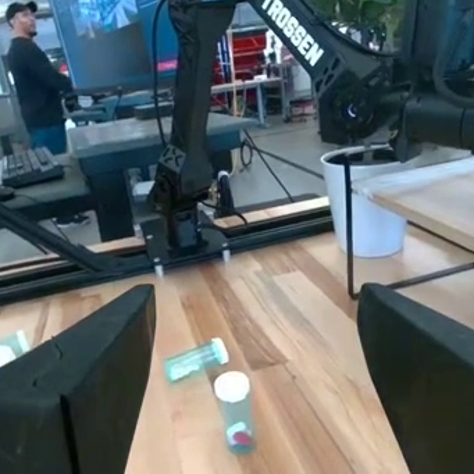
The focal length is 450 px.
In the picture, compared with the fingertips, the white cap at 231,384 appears lower.
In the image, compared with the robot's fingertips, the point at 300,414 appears lower.
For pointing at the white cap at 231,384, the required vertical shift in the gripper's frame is down.
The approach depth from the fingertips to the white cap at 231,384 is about 18.4 centimetres.
